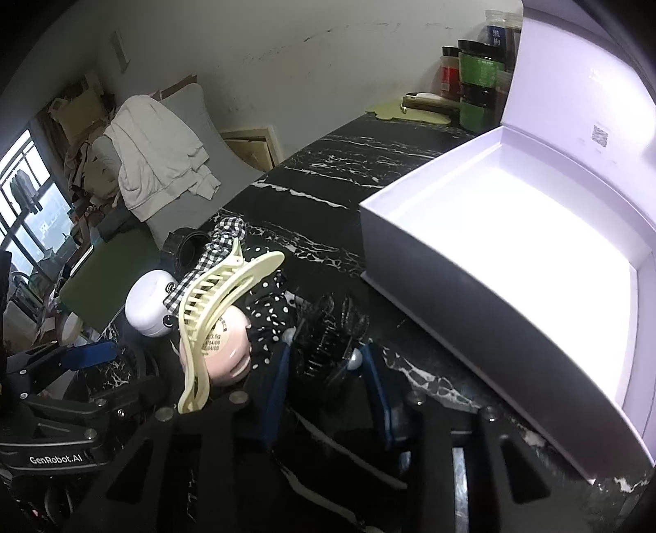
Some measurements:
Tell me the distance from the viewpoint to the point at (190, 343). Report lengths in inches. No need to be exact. ~4 inches
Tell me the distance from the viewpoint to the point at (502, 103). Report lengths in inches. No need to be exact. ~8 inches
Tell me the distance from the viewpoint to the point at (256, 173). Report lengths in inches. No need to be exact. ~33 inches
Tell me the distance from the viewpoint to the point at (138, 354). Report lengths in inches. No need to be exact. ~5 inches
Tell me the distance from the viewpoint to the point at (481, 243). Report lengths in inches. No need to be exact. ~6 inches
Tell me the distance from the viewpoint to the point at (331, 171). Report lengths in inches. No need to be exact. ~10 inches
